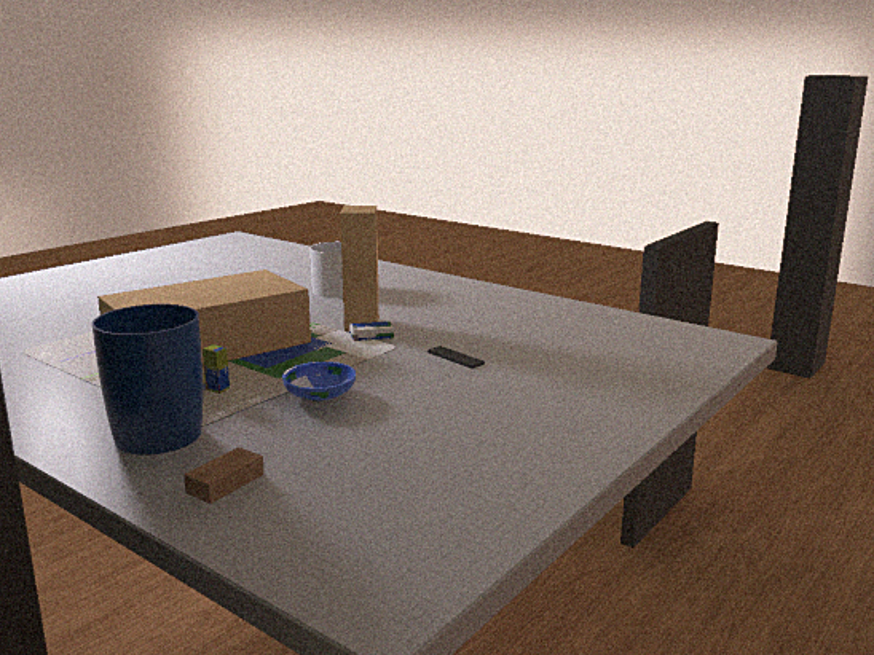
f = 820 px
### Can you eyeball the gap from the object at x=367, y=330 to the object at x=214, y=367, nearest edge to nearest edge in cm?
20.9

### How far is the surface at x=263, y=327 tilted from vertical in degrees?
0

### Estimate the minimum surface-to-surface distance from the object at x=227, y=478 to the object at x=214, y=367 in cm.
17.9

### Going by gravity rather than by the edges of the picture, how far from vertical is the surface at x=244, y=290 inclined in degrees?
90

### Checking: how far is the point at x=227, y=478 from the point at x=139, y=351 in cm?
14.7

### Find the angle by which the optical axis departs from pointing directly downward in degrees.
71

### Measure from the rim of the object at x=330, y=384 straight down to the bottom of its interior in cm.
2.2

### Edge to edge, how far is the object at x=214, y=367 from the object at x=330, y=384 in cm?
6.7

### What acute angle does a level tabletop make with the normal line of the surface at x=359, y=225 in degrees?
0

